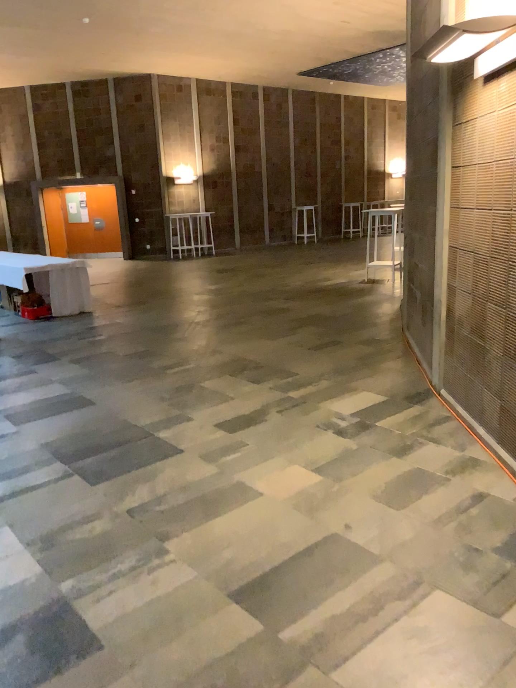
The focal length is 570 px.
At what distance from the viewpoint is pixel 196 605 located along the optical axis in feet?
6.89

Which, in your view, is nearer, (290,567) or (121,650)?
(121,650)

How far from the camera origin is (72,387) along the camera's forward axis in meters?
4.64

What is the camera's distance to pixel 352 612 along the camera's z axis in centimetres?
202

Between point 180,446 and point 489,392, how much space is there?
180 centimetres

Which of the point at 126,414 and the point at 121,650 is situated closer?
the point at 121,650

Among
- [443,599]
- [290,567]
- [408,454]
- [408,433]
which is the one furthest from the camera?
[408,433]

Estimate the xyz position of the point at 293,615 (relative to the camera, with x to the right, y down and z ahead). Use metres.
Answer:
(0.13, 0.98, 2.02)

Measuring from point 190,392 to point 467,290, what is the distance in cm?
213

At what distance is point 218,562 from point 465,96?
2.96 meters

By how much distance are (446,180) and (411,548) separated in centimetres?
261

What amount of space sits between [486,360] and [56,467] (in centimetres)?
248

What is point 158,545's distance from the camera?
2471 millimetres

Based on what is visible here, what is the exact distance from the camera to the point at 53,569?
2350mm

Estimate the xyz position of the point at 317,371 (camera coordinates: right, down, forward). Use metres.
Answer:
(0.50, 0.29, 4.77)

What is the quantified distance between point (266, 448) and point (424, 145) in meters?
2.66

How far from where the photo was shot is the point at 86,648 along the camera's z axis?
6.32 feet

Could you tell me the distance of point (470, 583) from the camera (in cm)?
215

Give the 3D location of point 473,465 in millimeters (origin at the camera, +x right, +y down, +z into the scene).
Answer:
(1153, 686, 3062)

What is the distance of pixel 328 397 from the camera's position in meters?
4.18

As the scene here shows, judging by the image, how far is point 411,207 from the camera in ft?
15.8

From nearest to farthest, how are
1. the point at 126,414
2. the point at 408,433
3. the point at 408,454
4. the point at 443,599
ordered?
the point at 443,599 → the point at 408,454 → the point at 408,433 → the point at 126,414

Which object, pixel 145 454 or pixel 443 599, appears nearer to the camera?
pixel 443 599
